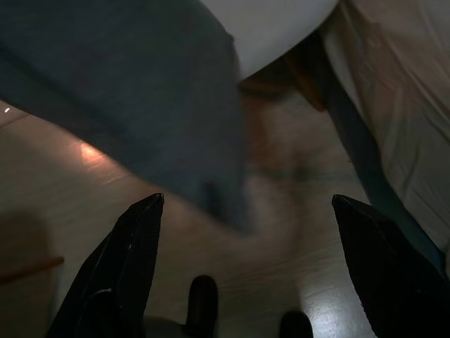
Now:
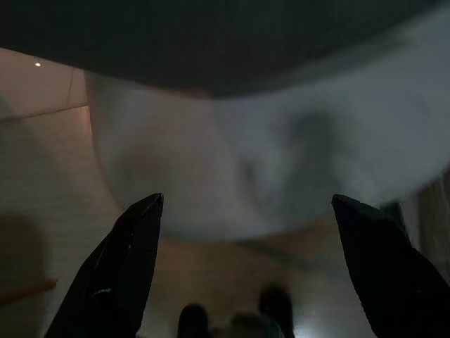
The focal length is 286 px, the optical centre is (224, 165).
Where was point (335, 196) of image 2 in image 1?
on the gripper
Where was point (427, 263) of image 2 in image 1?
on the gripper
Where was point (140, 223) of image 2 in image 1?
on the gripper
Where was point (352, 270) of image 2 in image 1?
on the gripper
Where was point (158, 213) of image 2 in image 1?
on the gripper
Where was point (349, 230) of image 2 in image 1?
on the gripper
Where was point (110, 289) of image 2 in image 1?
on the gripper
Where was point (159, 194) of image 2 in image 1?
on the gripper
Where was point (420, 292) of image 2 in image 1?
on the gripper
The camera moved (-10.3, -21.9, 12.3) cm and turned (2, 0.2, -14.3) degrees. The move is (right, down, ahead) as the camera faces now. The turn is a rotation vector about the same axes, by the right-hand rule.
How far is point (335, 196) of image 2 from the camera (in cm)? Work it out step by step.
Match in image 1: it moves with the camera, so can't triangulate
Depth ≈ 11.5 cm
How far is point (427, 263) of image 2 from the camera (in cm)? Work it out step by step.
Match in image 1: it moves with the camera, so can't triangulate
Depth ≈ 7.3 cm
